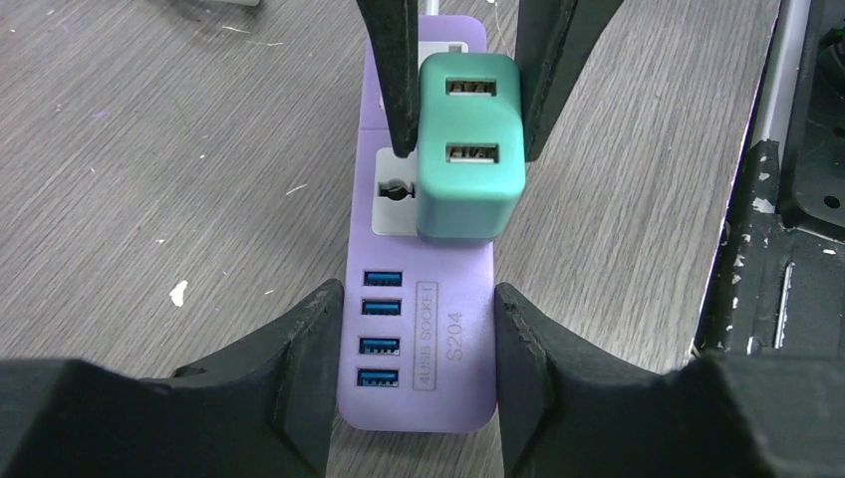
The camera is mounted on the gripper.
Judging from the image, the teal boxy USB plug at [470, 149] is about 5 cm long.
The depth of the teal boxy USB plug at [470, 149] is 10 cm.
